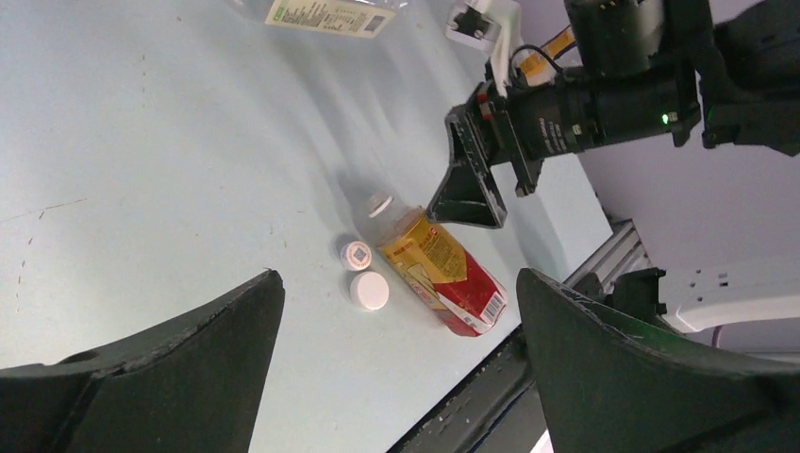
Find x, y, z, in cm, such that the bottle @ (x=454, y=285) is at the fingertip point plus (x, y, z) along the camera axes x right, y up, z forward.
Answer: (5.4, -4.1, 26.1)
